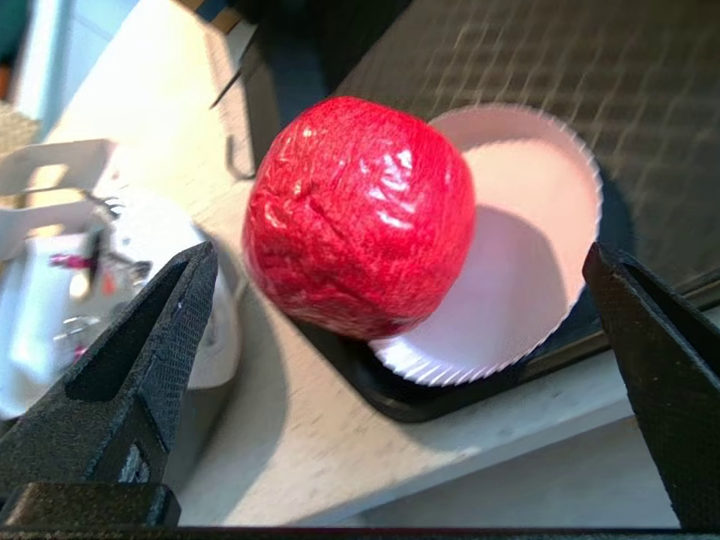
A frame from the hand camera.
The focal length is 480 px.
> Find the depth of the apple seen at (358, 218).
Approximately 13.2 centimetres.
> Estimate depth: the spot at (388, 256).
Approximately 13.4 centimetres.
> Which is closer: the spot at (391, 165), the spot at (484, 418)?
The spot at (391, 165).
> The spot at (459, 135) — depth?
Approximately 19.3 centimetres.
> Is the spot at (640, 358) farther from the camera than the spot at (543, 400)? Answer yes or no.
No.
